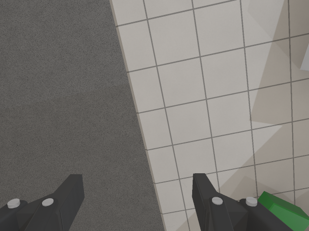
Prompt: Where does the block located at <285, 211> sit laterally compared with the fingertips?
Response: Right: 4.5 inches

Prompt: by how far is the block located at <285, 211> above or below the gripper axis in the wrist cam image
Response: Down: 1.9 inches

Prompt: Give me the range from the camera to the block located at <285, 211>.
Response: About 6.7 inches

